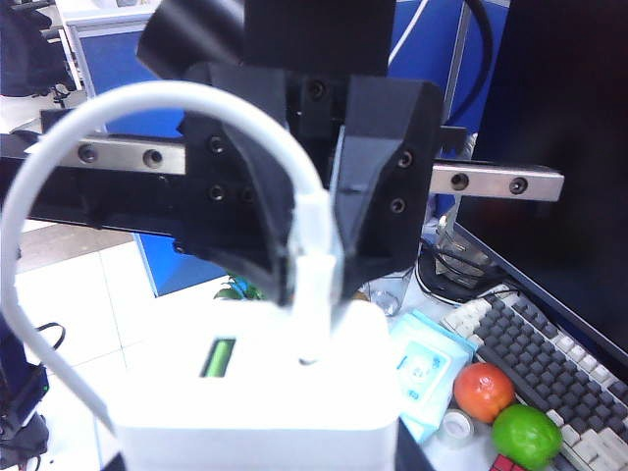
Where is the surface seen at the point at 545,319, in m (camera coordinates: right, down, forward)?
(0.352, 0.134, 0.700)

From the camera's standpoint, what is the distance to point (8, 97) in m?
2.76

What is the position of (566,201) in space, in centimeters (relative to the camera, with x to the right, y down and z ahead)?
(27.3, -3.6, 49.6)

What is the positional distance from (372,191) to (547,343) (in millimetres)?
665

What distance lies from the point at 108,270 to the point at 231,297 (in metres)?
1.66

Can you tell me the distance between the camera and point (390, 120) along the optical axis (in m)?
0.13

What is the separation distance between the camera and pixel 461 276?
77.6cm

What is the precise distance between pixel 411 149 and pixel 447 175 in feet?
0.10

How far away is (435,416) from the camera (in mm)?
588

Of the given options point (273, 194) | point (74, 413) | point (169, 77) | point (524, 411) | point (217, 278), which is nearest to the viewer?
point (273, 194)

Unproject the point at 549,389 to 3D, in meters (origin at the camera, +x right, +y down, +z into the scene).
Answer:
(0.319, 0.215, 0.622)

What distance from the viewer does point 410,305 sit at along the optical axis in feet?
2.60

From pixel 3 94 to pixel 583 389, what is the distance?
119.62 inches

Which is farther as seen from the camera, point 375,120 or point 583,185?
point 583,185

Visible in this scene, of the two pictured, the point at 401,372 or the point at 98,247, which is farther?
the point at 98,247

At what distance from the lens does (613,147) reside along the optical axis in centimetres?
43.0

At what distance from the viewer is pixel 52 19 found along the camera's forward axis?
260.8 cm

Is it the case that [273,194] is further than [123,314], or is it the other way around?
[123,314]

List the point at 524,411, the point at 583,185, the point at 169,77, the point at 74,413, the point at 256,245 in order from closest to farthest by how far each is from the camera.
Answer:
the point at 256,245 → the point at 169,77 → the point at 583,185 → the point at 524,411 → the point at 74,413

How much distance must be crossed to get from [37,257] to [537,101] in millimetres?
2270

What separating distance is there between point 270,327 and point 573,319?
0.56 metres

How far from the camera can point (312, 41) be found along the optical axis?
0.16 m

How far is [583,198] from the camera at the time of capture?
0.48 m
